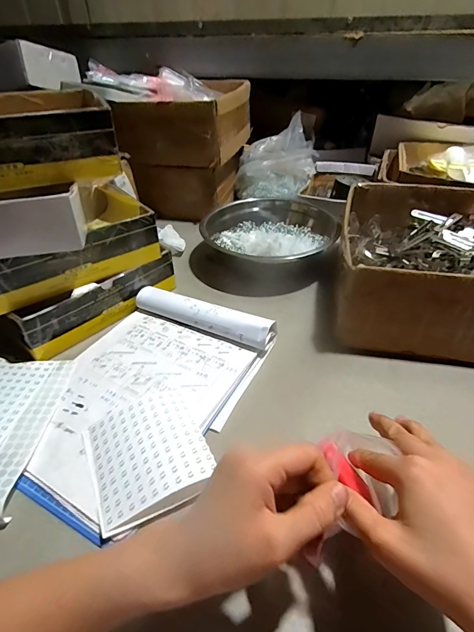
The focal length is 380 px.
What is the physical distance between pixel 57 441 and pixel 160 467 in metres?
0.130

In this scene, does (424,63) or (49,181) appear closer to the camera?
(49,181)

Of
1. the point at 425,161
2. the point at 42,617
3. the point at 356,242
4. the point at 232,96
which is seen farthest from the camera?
the point at 425,161

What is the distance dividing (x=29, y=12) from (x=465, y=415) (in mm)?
1275

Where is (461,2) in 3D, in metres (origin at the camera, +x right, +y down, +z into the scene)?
(0.405, -0.567, 0.685)

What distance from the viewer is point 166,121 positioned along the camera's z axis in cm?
73.5

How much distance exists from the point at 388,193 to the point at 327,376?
1.267 ft

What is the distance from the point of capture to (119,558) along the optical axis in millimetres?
259

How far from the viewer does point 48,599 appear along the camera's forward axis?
0.242 meters

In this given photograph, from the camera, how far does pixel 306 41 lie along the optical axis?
78.7 centimetres

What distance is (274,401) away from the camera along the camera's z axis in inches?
18.28

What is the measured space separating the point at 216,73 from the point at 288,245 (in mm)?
509

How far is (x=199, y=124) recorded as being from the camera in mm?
730

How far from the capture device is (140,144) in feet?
2.570

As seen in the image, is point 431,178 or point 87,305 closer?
point 87,305

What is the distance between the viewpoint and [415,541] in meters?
0.229

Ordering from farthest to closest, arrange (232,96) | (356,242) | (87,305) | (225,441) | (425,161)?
1. (425,161)
2. (232,96)
3. (356,242)
4. (87,305)
5. (225,441)

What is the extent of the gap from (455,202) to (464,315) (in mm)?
300

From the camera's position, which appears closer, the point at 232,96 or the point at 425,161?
the point at 232,96

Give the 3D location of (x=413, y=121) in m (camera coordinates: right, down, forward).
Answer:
(0.386, -0.425, 0.829)

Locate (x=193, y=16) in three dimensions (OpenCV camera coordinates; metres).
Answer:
(-0.094, -0.648, 0.820)

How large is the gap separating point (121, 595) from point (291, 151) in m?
0.842

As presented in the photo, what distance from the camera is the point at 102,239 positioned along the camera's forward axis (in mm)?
510
